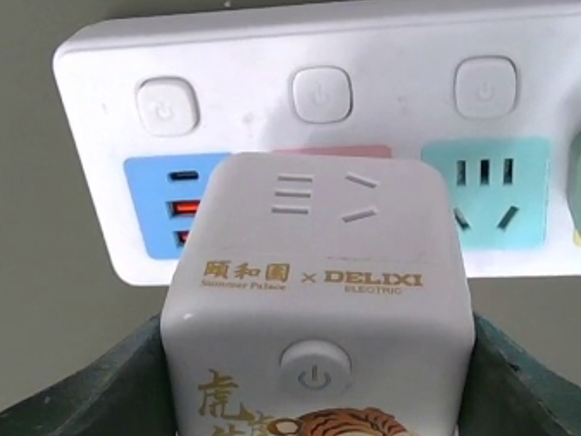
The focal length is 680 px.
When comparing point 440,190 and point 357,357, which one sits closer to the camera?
point 357,357

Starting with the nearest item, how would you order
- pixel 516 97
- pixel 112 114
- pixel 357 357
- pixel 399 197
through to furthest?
pixel 357 357, pixel 399 197, pixel 516 97, pixel 112 114

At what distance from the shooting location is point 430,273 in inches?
4.84

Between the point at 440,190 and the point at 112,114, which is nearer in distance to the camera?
the point at 440,190

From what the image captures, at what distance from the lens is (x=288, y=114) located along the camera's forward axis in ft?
0.589

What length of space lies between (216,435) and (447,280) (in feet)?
0.174

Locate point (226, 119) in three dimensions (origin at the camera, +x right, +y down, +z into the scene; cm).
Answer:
(-1.7, -2.6, 18.3)

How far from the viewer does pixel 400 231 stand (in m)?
0.132

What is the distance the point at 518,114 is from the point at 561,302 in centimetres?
9.1

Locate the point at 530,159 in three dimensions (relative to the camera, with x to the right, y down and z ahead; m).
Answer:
(0.063, -0.015, 0.175)

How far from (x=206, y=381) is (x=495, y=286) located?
13.9cm

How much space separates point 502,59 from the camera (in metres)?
0.164

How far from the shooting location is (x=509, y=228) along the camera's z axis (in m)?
0.185

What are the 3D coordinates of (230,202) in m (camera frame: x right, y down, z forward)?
(-0.012, -0.003, 0.141)

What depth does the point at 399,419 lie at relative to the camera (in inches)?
4.88

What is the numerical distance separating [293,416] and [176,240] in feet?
0.303

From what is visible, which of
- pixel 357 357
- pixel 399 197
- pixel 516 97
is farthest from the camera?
pixel 516 97

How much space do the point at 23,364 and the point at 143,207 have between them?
12.4 cm

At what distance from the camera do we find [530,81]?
6.50 inches

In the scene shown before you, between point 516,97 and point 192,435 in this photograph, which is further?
point 516,97

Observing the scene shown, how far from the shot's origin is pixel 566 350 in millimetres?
240

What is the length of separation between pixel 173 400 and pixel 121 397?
0.030 metres

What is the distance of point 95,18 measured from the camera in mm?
207
